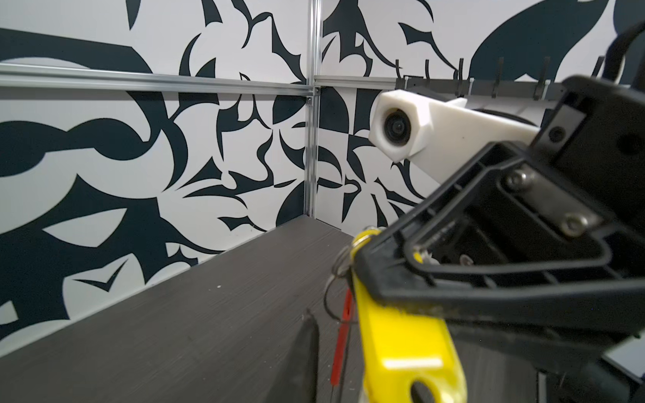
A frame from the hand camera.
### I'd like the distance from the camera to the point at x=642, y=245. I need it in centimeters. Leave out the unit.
6.2

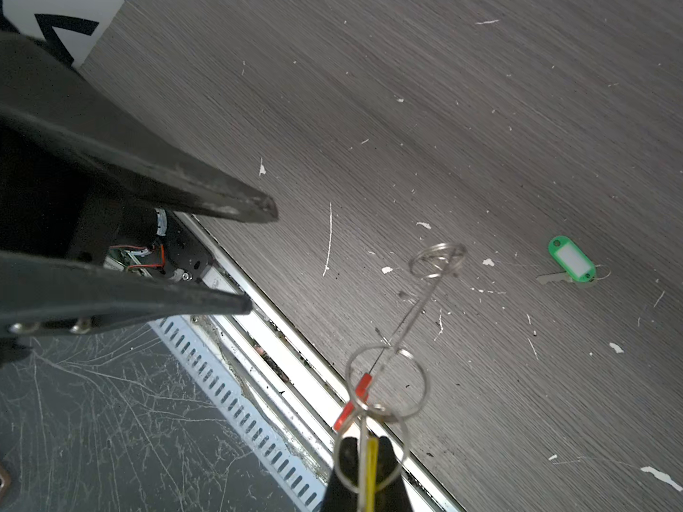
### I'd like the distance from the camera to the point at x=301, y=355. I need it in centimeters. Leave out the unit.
37.3

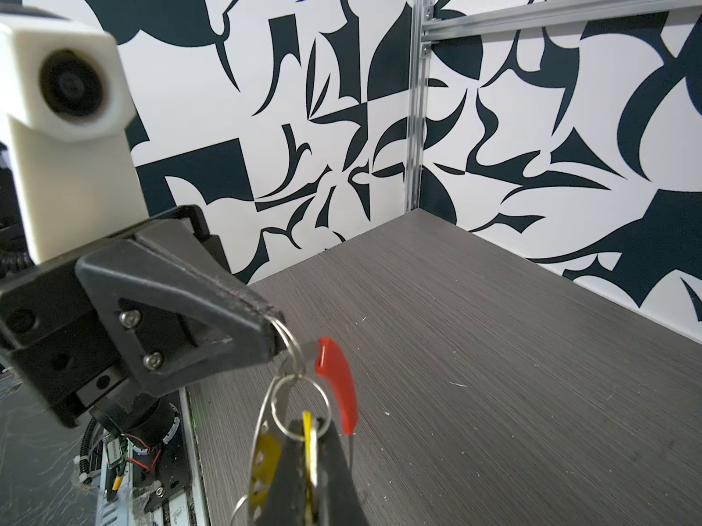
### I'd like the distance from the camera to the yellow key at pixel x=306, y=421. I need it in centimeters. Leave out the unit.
8.6

